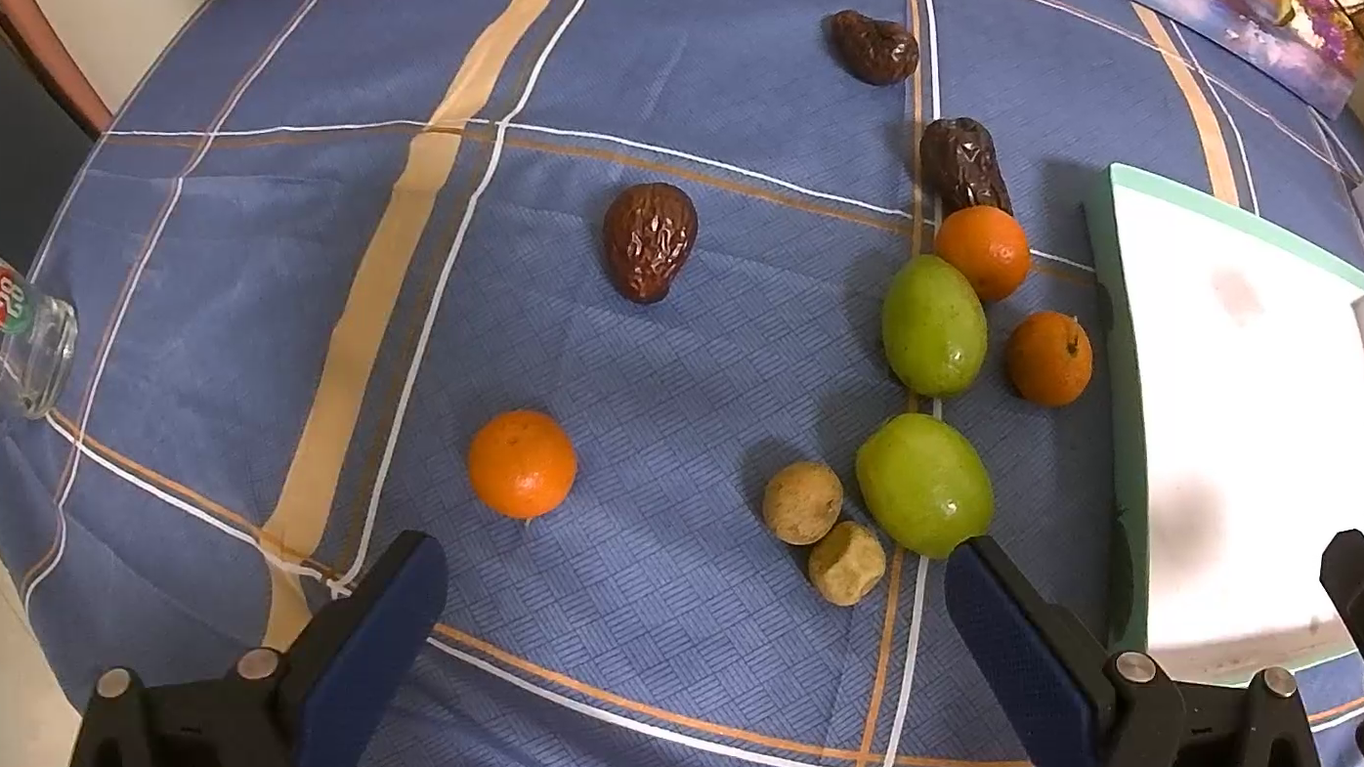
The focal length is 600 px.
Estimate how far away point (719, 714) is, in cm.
16.7
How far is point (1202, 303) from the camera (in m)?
0.214
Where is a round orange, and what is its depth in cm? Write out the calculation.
Pixel: (521, 454)
Endpoints: (497, 416), (545, 512)
Size in pixels = sqrt((545 - 497)^2 + (512 - 416)^2) = 107 px
Actual size: about 3.3 cm
Distance from the camera = focal length * actual size / size in pixels = 600 * 3.3 / 107 = 18.5 cm
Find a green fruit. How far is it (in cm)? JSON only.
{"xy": [922, 476], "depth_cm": 16.4}
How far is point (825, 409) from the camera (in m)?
0.204
